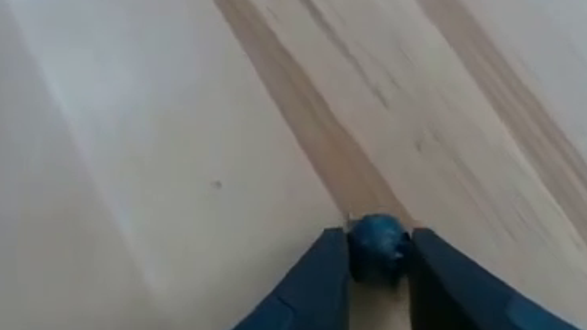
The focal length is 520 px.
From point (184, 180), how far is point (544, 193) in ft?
0.27

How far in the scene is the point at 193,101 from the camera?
122 mm

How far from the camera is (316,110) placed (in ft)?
0.40

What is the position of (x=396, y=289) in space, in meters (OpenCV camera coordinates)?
(0.022, 0.027, 0.110)

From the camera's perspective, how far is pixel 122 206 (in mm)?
117

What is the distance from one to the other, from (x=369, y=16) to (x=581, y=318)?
0.276 feet

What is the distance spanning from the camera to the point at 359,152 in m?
0.12

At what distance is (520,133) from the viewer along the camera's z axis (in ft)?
0.39

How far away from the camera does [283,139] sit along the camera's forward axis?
0.12 meters

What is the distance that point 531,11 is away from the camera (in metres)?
0.12

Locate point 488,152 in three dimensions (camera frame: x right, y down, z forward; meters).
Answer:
(0.045, -0.003, 0.116)

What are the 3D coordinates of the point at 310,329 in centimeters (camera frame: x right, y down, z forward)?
(0.2, 2.1, 6.5)

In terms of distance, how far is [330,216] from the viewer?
0.12 meters

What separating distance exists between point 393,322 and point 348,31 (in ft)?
0.23

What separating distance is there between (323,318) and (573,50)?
0.317ft

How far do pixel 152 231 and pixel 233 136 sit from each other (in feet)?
0.09

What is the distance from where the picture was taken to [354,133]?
0.390ft
